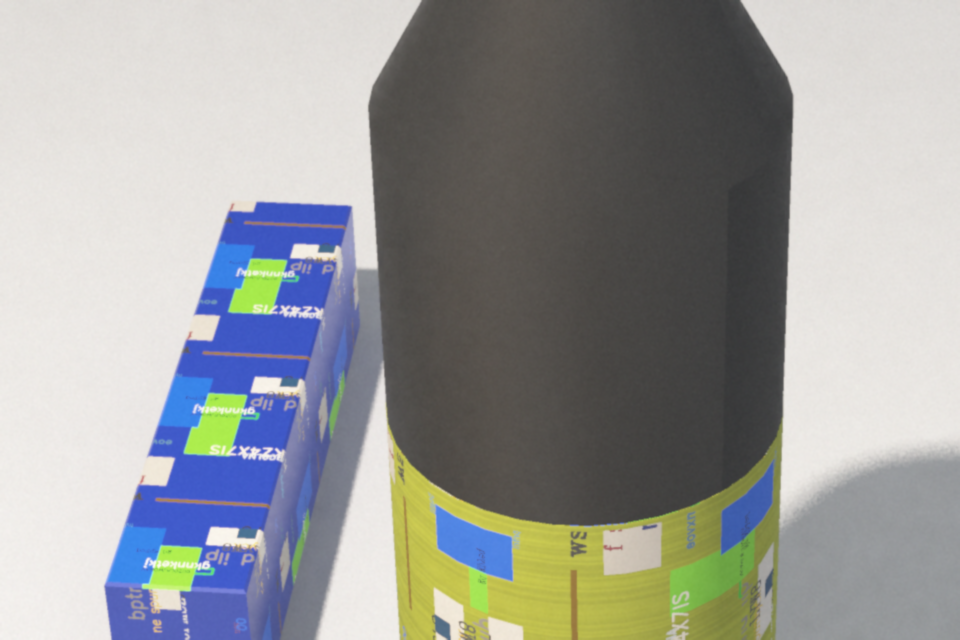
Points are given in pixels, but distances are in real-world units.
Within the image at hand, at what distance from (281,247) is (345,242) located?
0.068 feet

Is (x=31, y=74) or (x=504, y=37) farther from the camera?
(x=31, y=74)

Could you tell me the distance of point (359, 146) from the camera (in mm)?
1058

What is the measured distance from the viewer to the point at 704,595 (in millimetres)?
671

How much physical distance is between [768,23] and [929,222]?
0.137 metres

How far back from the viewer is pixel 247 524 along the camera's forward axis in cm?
82.3

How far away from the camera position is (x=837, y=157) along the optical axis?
1.044 metres

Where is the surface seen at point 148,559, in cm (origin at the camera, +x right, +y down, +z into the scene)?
(-8.7, 6.3, 81.2)

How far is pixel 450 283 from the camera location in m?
0.624

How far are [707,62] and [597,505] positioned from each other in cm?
9.9

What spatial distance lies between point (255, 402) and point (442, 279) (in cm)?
24.9

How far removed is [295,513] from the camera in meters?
0.870

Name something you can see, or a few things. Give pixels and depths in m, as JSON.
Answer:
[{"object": "box", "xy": [242, 432], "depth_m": 0.855}]

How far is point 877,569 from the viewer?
872 mm

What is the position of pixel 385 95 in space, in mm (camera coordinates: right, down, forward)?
(-19, -46, 631)

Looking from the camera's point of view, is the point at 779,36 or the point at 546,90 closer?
the point at 546,90

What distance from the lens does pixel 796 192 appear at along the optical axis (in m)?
1.027
